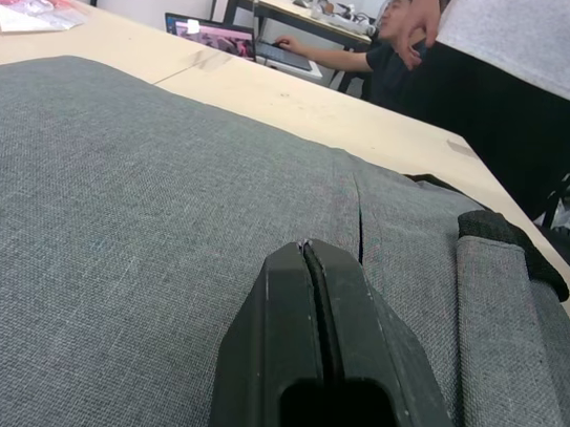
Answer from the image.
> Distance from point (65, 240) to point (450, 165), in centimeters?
61.2 cm.
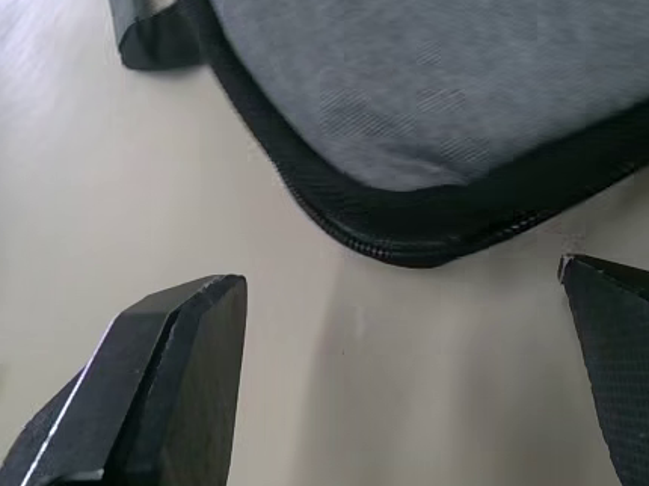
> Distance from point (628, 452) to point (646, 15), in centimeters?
6.2 cm.
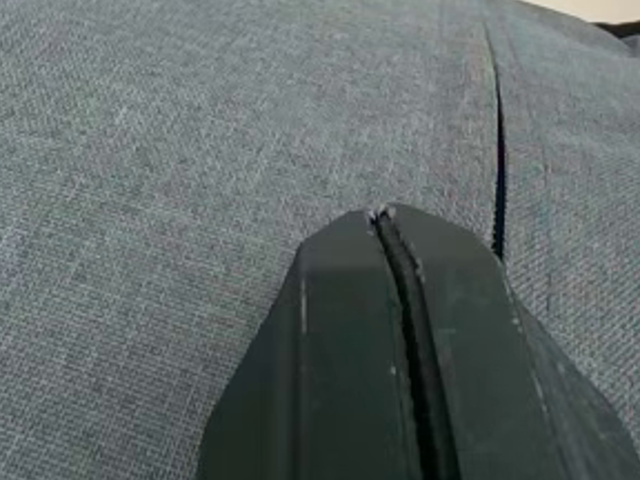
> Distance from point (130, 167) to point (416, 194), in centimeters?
4.1 cm.
